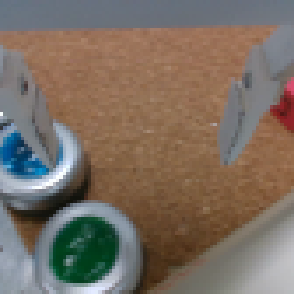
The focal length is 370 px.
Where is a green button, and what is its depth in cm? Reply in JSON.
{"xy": [85, 250], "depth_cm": 22.2}
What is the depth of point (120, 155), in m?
0.304
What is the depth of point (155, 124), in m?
0.320
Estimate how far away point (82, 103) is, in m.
0.334
